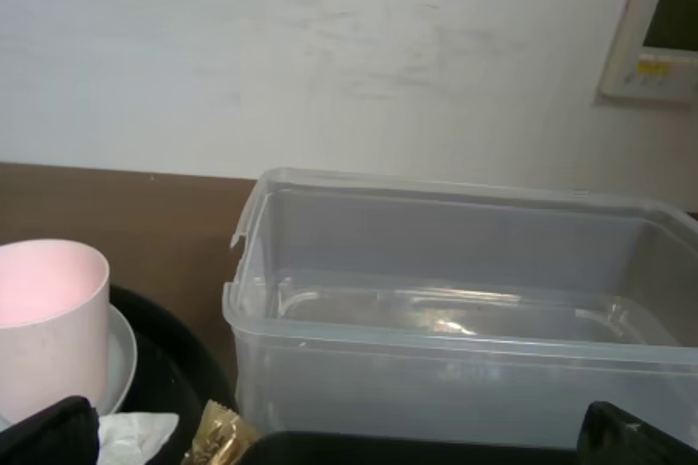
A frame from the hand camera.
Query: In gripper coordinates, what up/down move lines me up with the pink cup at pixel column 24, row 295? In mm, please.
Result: 81 mm down.
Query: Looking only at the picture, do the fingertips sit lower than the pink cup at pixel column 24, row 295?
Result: Yes.
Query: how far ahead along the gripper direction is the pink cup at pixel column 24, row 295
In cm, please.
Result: 18 cm.
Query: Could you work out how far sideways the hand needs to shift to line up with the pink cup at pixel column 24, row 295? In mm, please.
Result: 186 mm left.
